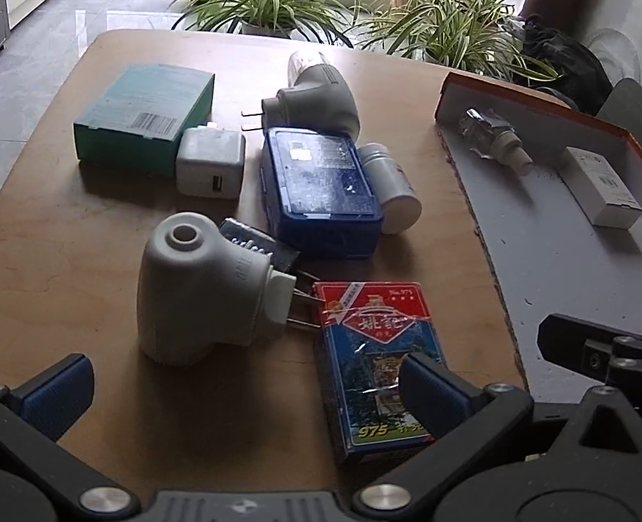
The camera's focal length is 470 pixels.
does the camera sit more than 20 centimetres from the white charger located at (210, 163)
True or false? true
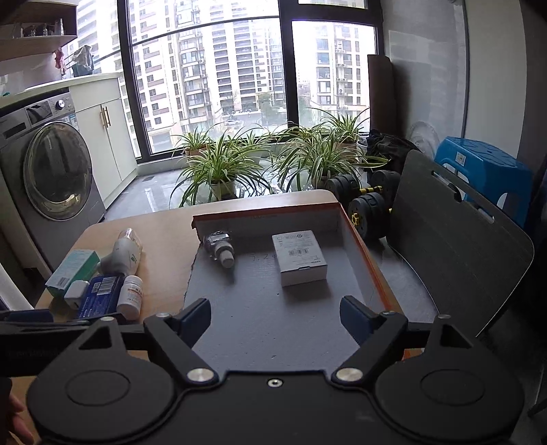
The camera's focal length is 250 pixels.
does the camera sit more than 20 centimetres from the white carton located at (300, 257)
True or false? true
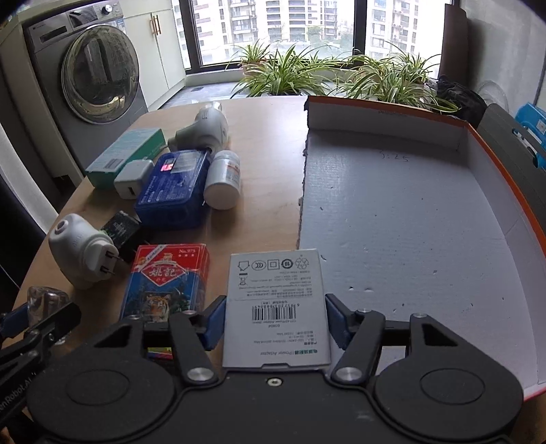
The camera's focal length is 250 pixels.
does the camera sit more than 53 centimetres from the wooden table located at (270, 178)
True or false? false
